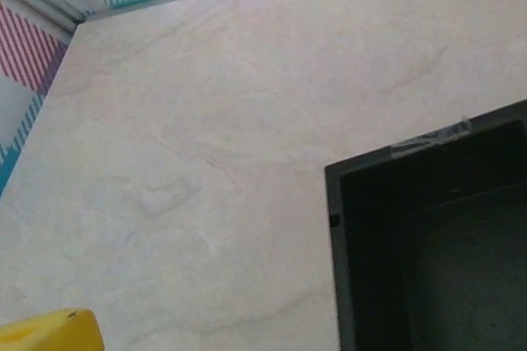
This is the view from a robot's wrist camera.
Query: Based on this wrist cam shot, is the black bin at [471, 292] left of where the TCP is now? True or false?
Result: false
Query: How far must you still advance to be level with the black bin, in inches? Number only.
Result: 6.1
